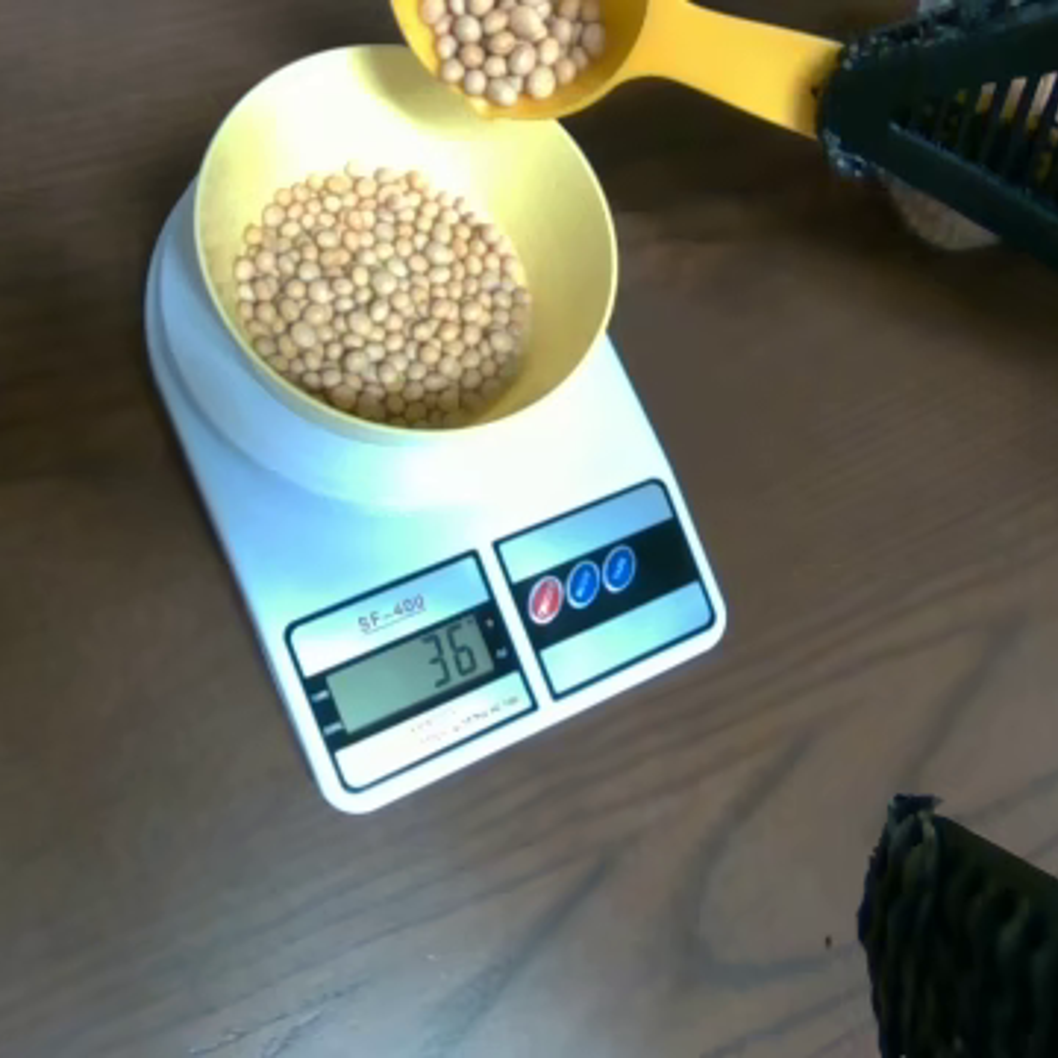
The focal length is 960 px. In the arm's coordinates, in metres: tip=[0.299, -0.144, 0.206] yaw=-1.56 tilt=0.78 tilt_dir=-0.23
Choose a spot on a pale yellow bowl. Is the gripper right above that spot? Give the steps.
Pale yellow bowl: at (348, 107)
Going straight down, the gripper lands at: (261, 836)
Offset right in the image ≈ 0.008 m
Offset up in the image ≈ 0.209 m
Image right, in the arm's axes = (cos(yaw), sin(yaw)) = (cos(-1.56), sin(-1.56)) = (0.011, -1.000)
Image up, in the arm's axes = (-sin(yaw), cos(yaw)) = (1.000, 0.011)
Move = offset right · image right + offset up · image up = 0.008 · (0.011, -1.000) + 0.209 · (1.000, 0.011) = (0.209, -0.006) m
Goal = tip + move = (0.299, -0.144) + (0.209, -0.006) = (0.508, -0.150) m
Distance to move = √(0.209² + (-0.006)²) = 0.209 m
Lined up (within 0.02 m)? 0.209 ≥ 0.02, so no
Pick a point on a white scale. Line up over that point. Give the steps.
White scale: at (471, 571)
Going straight down, the gripper lands at: (261, 836)
Offset right in the image ≈ 0.060 m
Offset up in the image ≈ 0.082 m
Image right, in the arm's axes = (cos(yaw), sin(yaw)) = (cos(-1.56), sin(-1.56)) = (0.011, -1.000)
Image up, in the arm's axes = (-sin(yaw), cos(yaw)) = (1.000, 0.011)
Move = offset right · image right + offset up · image up = 0.060 · (0.011, -1.000) + 0.082 · (1.000, 0.011) = (0.083, -0.059) m
Goal = tip + move = (0.299, -0.144) + (0.083, -0.059) = (0.382, -0.203) m
Distance to move = √(0.083² + (-0.059)²) = 0.102 m
Already lined up (within 0.02 m)? 0.102 ≥ 0.02, so no
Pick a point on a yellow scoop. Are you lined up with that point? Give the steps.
Yellow scoop: at (753, 63)
Going straight down, the gripper lands at: (261, 836)
Offset right in the image ≈ 0.083 m
Offset up in the image ≈ 0.160 m
Image right, in the arm's axes = (cos(yaw), sin(yaw)) = (cos(-1.56), sin(-1.56)) = (0.011, -1.000)
Image up, in the arm's axes = (-sin(yaw), cos(yaw)) = (1.000, 0.011)
Move = offset right · image right + offset up · image up = 0.083 · (0.011, -1.000) + 0.160 · (1.000, 0.011) = (0.161, -0.081) m
Goal = tip + move = (0.299, -0.144) + (0.161, -0.081) = (0.460, -0.225) m
Distance to move = √(0.161² + (-0.081)²) = 0.180 m
Lined up (within 0.02 m)? 0.180 ≥ 0.02, so no
